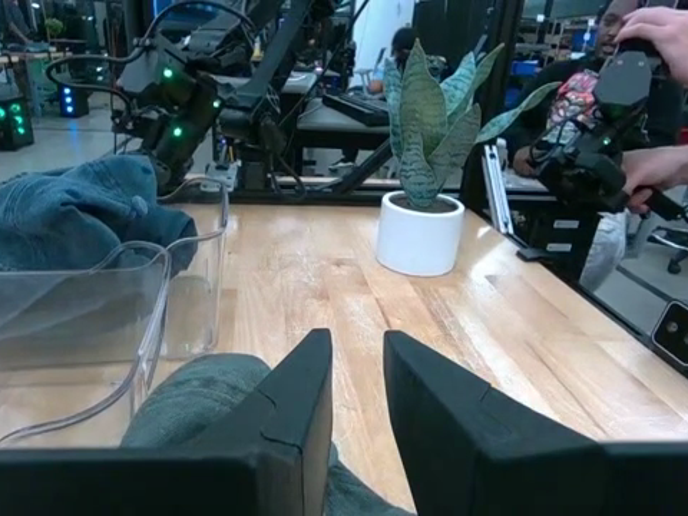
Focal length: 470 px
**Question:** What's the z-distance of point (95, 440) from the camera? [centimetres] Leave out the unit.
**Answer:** 27.8

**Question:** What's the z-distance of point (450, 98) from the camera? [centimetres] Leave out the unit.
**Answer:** 49.6

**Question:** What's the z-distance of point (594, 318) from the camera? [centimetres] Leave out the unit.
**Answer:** 50.2

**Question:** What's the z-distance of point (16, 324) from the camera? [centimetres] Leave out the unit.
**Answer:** 32.5

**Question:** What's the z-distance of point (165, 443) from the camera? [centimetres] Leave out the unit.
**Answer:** 16.2

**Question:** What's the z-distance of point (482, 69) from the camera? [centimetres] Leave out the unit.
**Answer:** 48.7

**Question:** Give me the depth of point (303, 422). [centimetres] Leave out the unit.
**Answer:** 6.4

